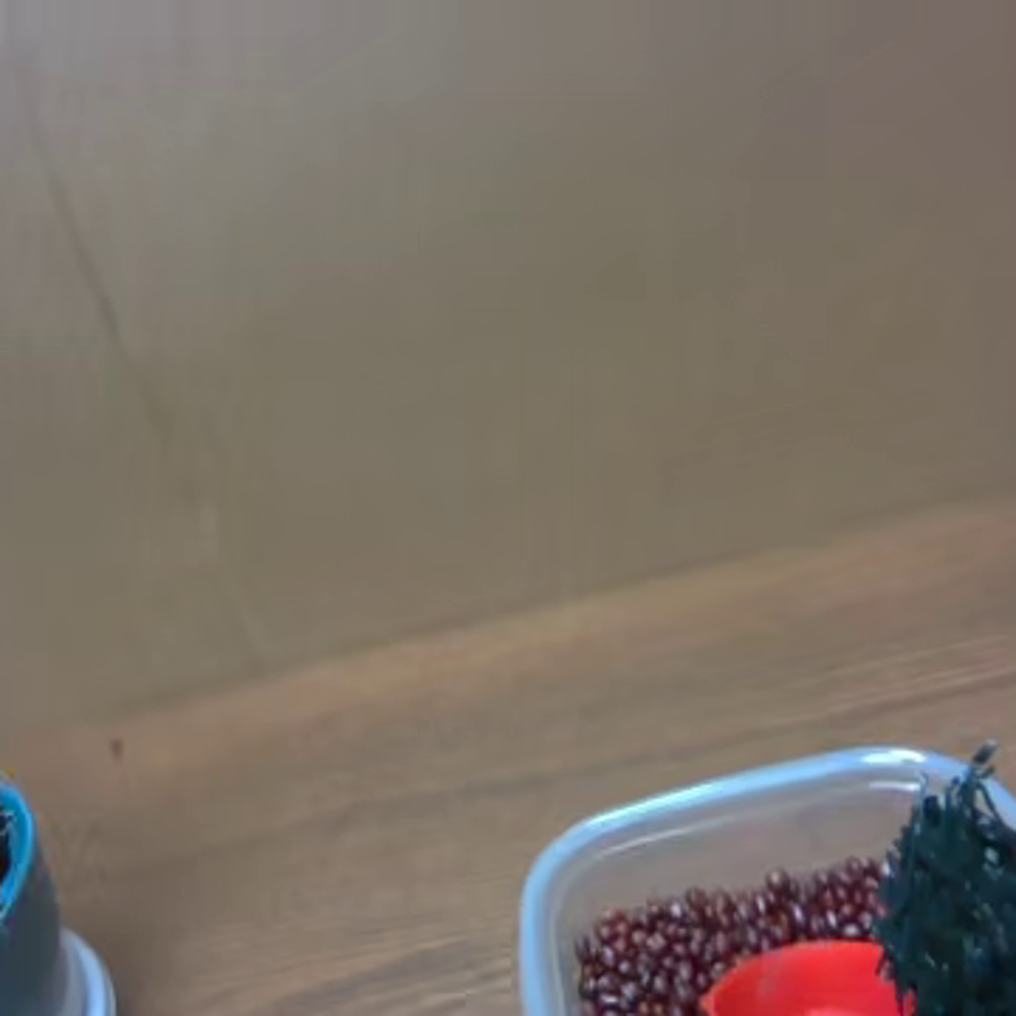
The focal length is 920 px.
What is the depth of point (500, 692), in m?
0.535
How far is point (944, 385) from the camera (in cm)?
54.6
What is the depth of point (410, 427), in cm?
56.0
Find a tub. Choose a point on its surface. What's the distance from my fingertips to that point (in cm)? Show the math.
Where the fingertips would meet: pixel (456, 839), depth ≈ 9.5 cm
Tub: pixel (695, 845), depth ≈ 31.8 cm
Ahead = object depth − fingertip depth = 31.8 − 9.5 = 22.3 cm
Right of the fingertips ≈ 8.3 cm
Down from the fingertips ≈ 8.4 cm
Total distance = √(ahead² + right² + down²) = √(22.3² + 8.3² + 8.4²) = 25.2 cm
